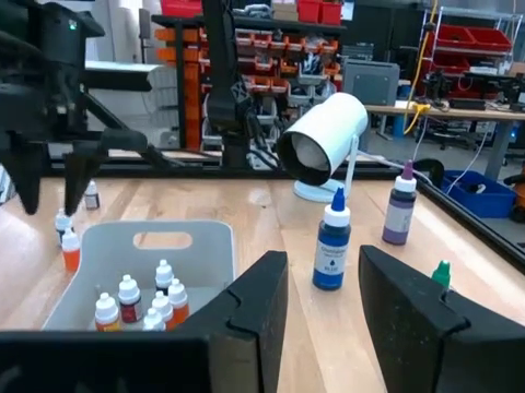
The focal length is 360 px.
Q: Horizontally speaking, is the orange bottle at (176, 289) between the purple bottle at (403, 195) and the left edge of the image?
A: Yes
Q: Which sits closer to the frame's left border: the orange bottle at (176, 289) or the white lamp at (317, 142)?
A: The orange bottle
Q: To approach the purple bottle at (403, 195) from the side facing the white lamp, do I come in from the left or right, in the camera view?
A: Left
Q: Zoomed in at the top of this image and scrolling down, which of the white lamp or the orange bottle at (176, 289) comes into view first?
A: The white lamp
